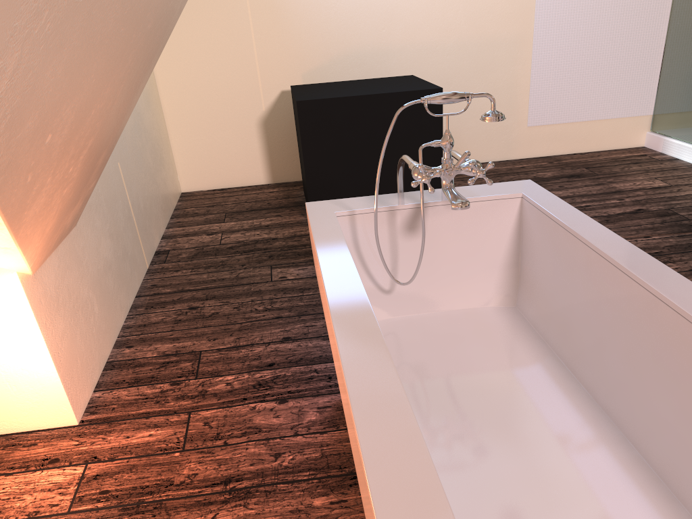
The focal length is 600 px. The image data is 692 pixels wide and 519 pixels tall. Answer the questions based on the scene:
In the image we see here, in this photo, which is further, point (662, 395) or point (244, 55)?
point (244, 55)

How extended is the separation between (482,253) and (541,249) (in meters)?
0.21

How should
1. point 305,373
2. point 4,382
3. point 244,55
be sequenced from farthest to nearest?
point 244,55 > point 305,373 > point 4,382

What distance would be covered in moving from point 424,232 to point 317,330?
37.3 inches

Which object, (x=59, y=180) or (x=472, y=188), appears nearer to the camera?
(x=59, y=180)

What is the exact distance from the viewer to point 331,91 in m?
3.77

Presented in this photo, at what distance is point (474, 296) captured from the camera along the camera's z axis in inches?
80.6

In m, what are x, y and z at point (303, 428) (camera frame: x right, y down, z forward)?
(-0.14, 0.49, 2.00)

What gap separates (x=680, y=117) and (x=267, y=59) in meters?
3.18

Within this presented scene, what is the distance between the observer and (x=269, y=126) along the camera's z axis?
4.63 m

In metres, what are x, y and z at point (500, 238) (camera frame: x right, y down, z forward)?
(0.52, -0.15, 2.02)

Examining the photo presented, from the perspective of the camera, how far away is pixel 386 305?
6.64ft

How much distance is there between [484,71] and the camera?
15.2 feet

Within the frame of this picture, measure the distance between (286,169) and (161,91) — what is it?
1085mm

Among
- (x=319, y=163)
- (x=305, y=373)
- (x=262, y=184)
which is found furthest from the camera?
(x=262, y=184)

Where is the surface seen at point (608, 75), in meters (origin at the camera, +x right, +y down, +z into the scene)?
(2.09, -1.66, 4.77)

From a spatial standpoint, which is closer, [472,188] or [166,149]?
[472,188]

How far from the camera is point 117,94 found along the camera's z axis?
5.41ft

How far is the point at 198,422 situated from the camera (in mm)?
2072

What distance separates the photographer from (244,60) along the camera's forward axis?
14.4ft

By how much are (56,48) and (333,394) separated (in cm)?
153

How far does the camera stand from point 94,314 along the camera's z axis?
2.41 m

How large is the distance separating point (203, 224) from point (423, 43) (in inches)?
84.5
